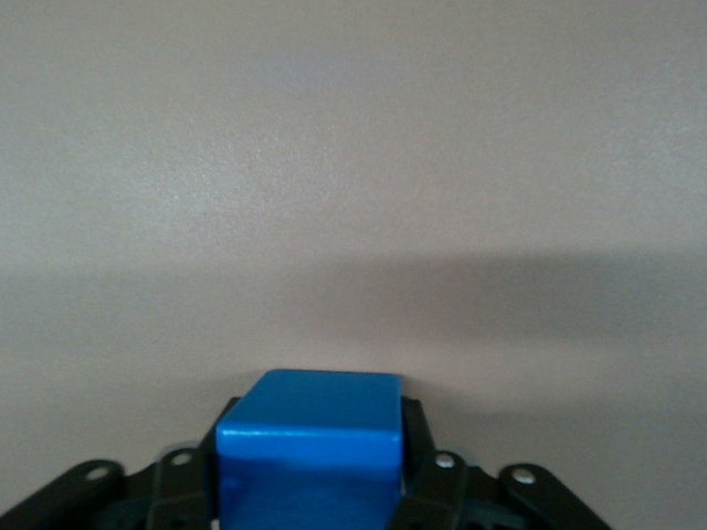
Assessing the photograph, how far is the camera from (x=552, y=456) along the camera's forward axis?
151 mm

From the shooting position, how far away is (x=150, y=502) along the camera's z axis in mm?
94

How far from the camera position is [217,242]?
0.16 m

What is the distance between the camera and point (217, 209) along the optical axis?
0.15m

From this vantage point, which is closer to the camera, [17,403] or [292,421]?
[292,421]

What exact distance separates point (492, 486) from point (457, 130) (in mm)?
109

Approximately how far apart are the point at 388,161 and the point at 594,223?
7.3 centimetres

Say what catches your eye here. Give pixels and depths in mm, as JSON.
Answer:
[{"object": "blue block", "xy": [310, 448], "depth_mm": 115}]

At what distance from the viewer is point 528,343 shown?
149 mm

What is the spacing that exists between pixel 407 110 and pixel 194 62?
7.8 cm

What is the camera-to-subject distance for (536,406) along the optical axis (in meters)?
0.15

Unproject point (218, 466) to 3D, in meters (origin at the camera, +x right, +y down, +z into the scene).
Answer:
(-0.038, 0.055, 0.118)

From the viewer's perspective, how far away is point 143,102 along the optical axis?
0.15 metres

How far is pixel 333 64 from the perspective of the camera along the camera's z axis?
0.482 feet

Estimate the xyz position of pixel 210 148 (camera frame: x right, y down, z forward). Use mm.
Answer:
(-53, -43, 154)

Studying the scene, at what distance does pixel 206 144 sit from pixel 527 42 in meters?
0.12
